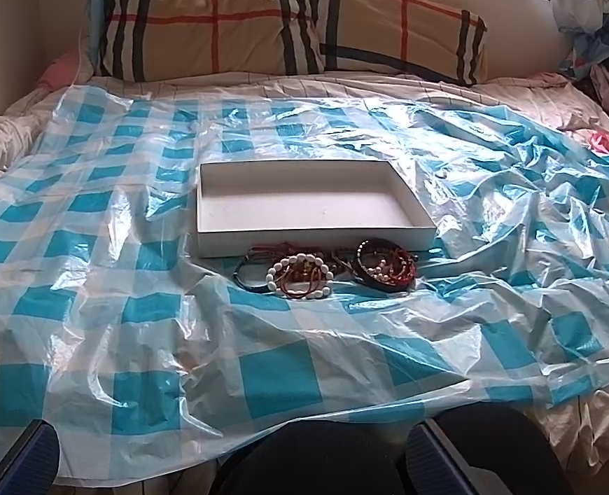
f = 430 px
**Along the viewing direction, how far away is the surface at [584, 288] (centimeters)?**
approximately 43.8 cm

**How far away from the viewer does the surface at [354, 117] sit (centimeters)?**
approximately 95.1 cm

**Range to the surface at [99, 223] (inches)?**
approximately 20.0 in

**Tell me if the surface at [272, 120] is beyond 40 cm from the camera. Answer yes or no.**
yes

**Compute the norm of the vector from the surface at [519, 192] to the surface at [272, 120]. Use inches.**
approximately 21.2 in

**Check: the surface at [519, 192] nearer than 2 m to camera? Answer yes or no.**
yes

